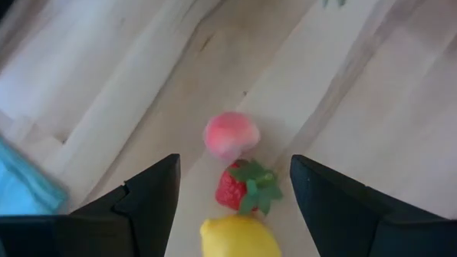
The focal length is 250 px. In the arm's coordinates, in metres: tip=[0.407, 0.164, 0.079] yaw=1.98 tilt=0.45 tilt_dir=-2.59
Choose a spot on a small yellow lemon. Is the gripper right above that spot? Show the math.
Small yellow lemon: at (238, 237)
Going straight down, the gripper lands at: (235, 158)
Error right in the image ≈ 0.001 m
Error up in the image ≈ -0.046 m
Image right, in the arm's axes = (cos(yaw), sin(yaw)) = (cos(1.98), sin(1.98)) = (-0.398, 0.917)
Image up, in the arm's axes = (-sin(yaw), cos(yaw)) = (-0.917, -0.398)
Move = error right * image right + error up * image up = 0.001 * (-0.398, 0.917) + (-0.046) * (-0.917, -0.398) = (0.042, 0.019) m
New position = tip + move = (0.407, 0.164) + (0.042, 0.019) = (0.449, 0.183) m
Distance to move = sqrt(0.042^2 + 0.019^2) = 0.046 m
Lined up (within 0.02 m)? 0.046 >= 0.02, so no
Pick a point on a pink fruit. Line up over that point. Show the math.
Pink fruit: at (231, 133)
Going straight down, the gripper lands at: (235, 158)
Error right in the image ≈ -0.003 m
Error up in the image ≈ 0.016 m
Image right, in the arm's axes = (cos(yaw), sin(yaw)) = (cos(1.98), sin(1.98)) = (-0.398, 0.917)
Image up, in the arm's axes = (-sin(yaw), cos(yaw)) = (-0.917, -0.398)
Move = error right * image right + error up * image up = -0.003 * (-0.398, 0.917) + 0.016 * (-0.917, -0.398) = (-0.013, -0.009) m
New position = tip + move = (0.407, 0.164) + (-0.013, -0.009) = (0.394, 0.155) m
Distance to move = sqrt((-0.013)^2 + (-0.009)^2) = 0.016 m
Lined up to begin with (within 0.02 m)? 0.016 < 0.02, so yes
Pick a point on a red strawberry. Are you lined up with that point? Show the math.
Red strawberry: at (247, 188)
Going straight down, the gripper lands at: (235, 158)
Error right in the image ≈ 0.007 m
Error up in the image ≈ -0.017 m
Image right, in the arm's axes = (cos(yaw), sin(yaw)) = (cos(1.98), sin(1.98)) = (-0.398, 0.917)
Image up, in the arm's axes = (-sin(yaw), cos(yaw)) = (-0.917, -0.398)
Move = error right * image right + error up * image up = 0.007 * (-0.398, 0.917) + (-0.017) * (-0.917, -0.398) = (0.013, 0.013) m
New position = tip + move = (0.407, 0.164) + (0.013, 0.013) = (0.420, 0.177) m
Distance to move = sqrt(0.013^2 + 0.013^2) = 0.018 m
Lined up (within 0.02 m)? 0.018 < 0.02, so yes
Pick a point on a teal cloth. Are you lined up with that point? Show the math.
Teal cloth: at (5, 184)
Going straight down, the gripper lands at: (235, 158)
Error right in the image ≈ -0.172 m
Error up in the image ≈ -0.020 m
Image right, in the arm's axes = (cos(yaw), sin(yaw)) = (cos(1.98), sin(1.98)) = (-0.398, 0.917)
Image up, in the arm's axes = (-sin(yaw), cos(yaw)) = (-0.917, -0.398)
Move = error right * image right + error up * image up = -0.172 * (-0.398, 0.917) + (-0.020) * (-0.917, -0.398) = (0.087, -0.150) m
New position = tip + move = (0.407, 0.164) + (0.087, -0.150) = (0.494, 0.014) m
Distance to move = sqrt(0.087^2 + (-0.150)^2) = 0.173 m
Lined up (within 0.02 m)? 0.173 >= 0.02, so no
